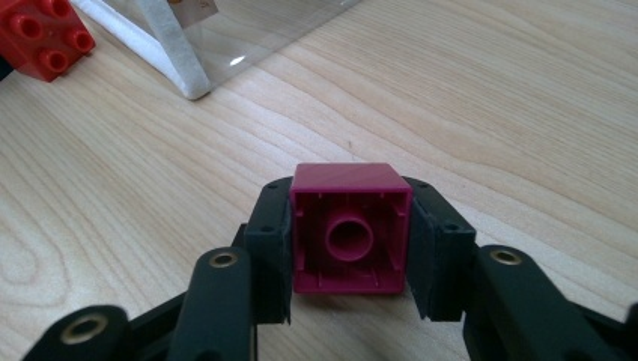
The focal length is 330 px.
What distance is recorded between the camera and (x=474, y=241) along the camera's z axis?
67 mm

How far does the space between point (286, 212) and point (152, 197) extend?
68mm

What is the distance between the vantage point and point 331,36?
0.170 m

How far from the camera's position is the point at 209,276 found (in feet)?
0.197

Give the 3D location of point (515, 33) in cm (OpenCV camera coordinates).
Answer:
(10.3, -7.7, 17.1)

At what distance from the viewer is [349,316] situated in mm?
98

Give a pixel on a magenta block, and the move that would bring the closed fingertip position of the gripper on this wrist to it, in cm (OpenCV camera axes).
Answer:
(349, 229), offset (-0.1, 0.6, -2.6)

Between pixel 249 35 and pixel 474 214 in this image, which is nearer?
pixel 474 214

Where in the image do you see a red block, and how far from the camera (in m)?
(41, 33), 0.137 m

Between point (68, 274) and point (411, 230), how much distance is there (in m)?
0.107

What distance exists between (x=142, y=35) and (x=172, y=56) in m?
0.041

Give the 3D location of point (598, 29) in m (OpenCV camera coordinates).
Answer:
(0.148, -0.080, 0.173)

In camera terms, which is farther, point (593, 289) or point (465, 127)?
point (465, 127)

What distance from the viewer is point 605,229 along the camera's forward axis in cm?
11.3

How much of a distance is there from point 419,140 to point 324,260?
0.239 ft

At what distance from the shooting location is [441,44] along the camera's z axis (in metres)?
0.166

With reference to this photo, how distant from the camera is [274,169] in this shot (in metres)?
0.126

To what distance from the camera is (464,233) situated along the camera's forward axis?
66 millimetres

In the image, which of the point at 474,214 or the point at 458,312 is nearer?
the point at 458,312
